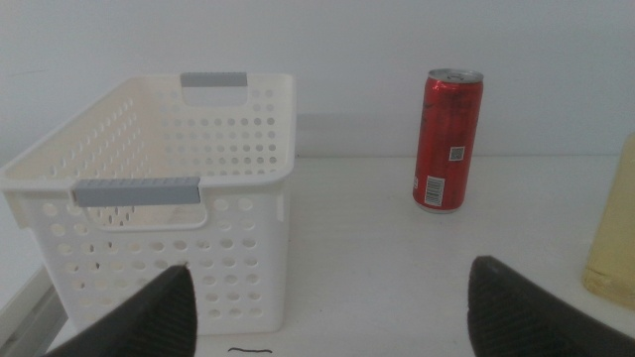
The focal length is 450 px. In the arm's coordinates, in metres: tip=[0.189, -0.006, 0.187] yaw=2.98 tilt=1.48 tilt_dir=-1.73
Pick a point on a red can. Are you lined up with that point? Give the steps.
Red can: pixel (446, 141)
Going straight down, the gripper lands: below the picture
Error right in the picture ~ 0.125 m
Error up in the picture ~ 0.317 m
Picture right, in the arm's axes = (cos(yaw), sin(yaw)) = (cos(2.98), sin(2.98)) = (-0.987, 0.161)
Picture up, in the arm's axes = (-sin(yaw), cos(yaw)) = (-0.161, -0.987)
Move = error right * picture right + error up * picture up = 0.125 * (-0.987, 0.161) + 0.317 * (-0.161, -0.987) = (-0.174, -0.293) m
New position = tip + move = (0.189, -0.006) + (-0.174, -0.293) = (0.015, -0.299) m
Distance to move = sqrt((-0.174)**2 + (-0.293)**2) = 0.341 m
Lined up (within 0.02 m)? 0.341 >= 0.02, so no
